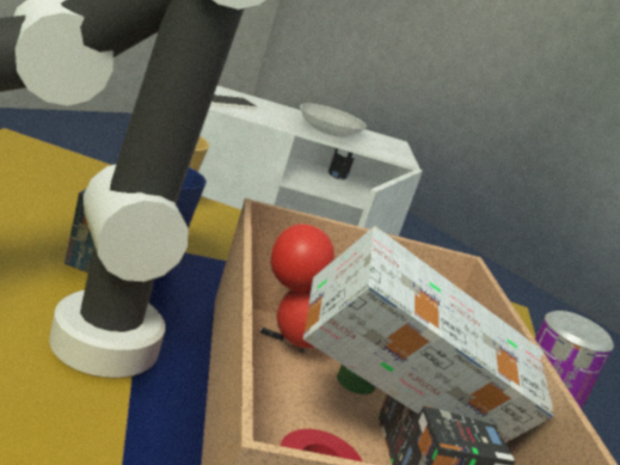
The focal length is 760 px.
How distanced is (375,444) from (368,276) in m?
0.192

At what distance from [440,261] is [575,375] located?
180mm

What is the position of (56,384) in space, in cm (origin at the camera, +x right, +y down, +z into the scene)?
(-20.1, 12.1, 60.5)

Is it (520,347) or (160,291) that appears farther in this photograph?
(160,291)

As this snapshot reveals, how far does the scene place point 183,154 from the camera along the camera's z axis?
0.585 m

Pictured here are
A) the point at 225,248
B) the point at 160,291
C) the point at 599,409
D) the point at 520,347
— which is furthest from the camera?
the point at 599,409

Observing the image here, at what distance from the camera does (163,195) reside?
1.937ft

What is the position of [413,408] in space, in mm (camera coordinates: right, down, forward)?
(82, 138, 598)

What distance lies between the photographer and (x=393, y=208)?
1930 millimetres

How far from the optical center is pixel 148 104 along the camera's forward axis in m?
0.565

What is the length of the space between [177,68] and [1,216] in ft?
1.261

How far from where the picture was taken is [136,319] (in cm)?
63.8

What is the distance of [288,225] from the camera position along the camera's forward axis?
30.28 inches

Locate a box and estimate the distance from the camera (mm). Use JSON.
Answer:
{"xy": [424, 338], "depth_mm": 548}

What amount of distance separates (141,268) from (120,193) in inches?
2.43

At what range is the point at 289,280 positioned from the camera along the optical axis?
2.254ft

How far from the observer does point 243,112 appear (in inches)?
79.40

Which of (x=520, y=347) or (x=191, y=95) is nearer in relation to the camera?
(x=191, y=95)
